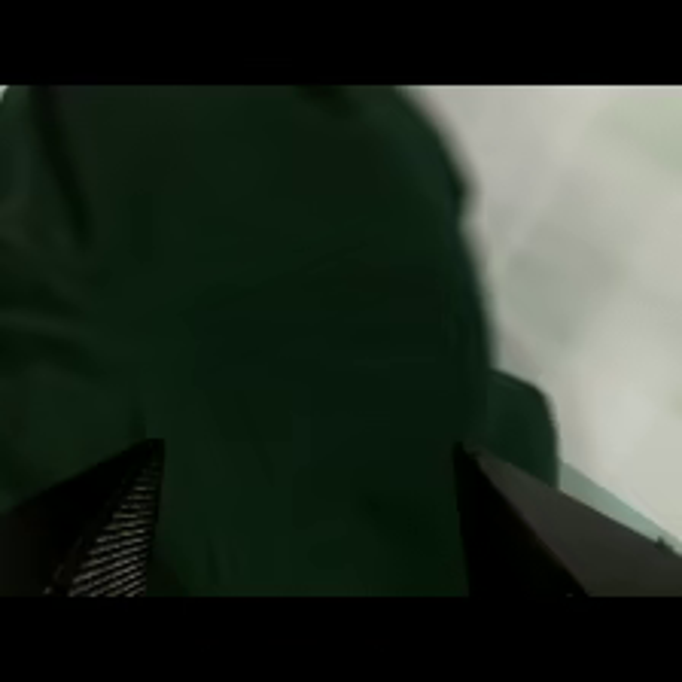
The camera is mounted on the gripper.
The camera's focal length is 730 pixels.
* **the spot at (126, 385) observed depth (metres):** 0.317
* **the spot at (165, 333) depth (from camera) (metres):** 0.314
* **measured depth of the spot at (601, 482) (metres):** 0.293
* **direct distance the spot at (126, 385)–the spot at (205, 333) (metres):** 0.043
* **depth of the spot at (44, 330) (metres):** 0.325
